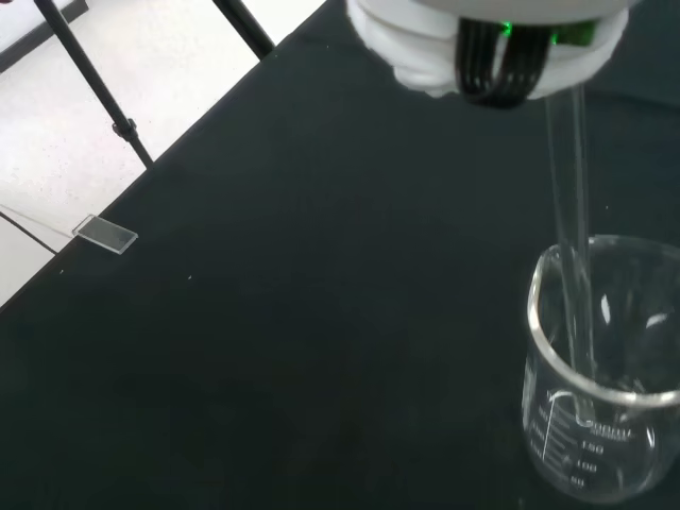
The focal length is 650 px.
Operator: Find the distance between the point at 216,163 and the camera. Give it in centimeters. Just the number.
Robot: 46.5
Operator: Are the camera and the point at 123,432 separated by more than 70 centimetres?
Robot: no
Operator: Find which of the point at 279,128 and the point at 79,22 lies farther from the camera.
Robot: point at 79,22
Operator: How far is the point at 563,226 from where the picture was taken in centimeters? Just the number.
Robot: 36.9
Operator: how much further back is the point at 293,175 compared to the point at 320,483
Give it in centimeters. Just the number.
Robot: 14.1
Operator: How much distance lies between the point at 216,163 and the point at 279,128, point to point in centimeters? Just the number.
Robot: 5.4
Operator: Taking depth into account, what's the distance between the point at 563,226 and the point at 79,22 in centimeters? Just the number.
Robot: 229.5
